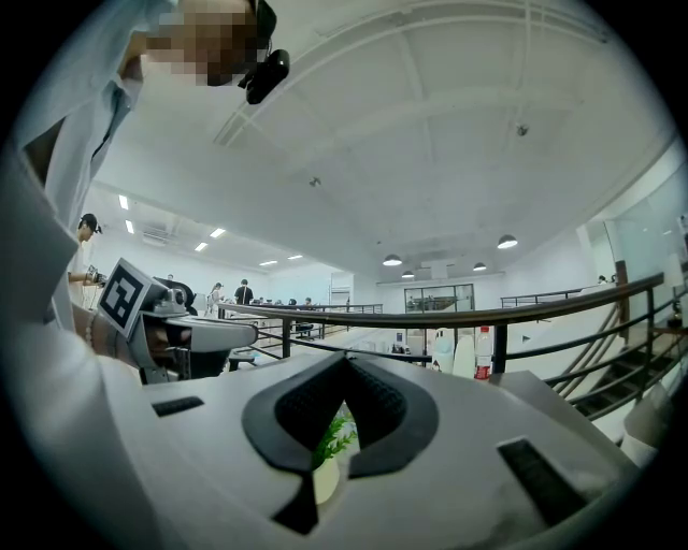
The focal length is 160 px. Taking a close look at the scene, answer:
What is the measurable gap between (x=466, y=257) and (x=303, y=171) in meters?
6.051

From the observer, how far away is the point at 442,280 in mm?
5734

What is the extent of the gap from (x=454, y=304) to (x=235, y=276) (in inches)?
343.97

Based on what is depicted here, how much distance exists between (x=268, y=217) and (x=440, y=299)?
6.119 meters

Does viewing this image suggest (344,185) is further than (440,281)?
No

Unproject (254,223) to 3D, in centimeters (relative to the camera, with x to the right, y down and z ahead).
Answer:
(-158.1, -82.8, 253.4)

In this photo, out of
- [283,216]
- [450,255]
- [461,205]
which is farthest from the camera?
[450,255]

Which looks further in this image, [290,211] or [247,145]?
[290,211]

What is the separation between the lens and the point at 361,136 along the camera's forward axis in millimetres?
2067

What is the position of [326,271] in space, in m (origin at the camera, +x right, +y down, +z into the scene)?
(-0.684, -0.019, 5.668)

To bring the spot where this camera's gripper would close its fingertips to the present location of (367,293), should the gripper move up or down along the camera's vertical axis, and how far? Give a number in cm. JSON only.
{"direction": "down", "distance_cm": 74.7}

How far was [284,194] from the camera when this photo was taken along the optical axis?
9.408ft

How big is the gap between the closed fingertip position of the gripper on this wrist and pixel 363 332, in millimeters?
5576

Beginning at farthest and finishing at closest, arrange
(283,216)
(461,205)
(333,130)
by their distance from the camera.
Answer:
(461,205)
(283,216)
(333,130)

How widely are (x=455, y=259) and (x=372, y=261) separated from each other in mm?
3190

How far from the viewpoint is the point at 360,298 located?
18.093 feet

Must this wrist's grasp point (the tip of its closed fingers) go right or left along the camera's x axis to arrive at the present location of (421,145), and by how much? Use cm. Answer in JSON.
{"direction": "right", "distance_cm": 126.8}

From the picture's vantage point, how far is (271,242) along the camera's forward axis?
2836 mm

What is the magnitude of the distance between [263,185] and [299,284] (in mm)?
3895

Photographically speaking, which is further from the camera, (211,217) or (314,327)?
(314,327)

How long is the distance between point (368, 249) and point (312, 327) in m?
3.121

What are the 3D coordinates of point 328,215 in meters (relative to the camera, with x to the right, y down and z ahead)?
(-0.427, -1.397, 3.876)

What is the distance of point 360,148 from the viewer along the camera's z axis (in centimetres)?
231.3

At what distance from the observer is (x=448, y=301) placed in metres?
5.490

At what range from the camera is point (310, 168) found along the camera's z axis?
105.66 inches

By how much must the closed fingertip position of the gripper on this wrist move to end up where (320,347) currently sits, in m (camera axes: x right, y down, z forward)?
(-0.160, 0.456, 0.919)

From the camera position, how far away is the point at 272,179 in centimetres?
261.3
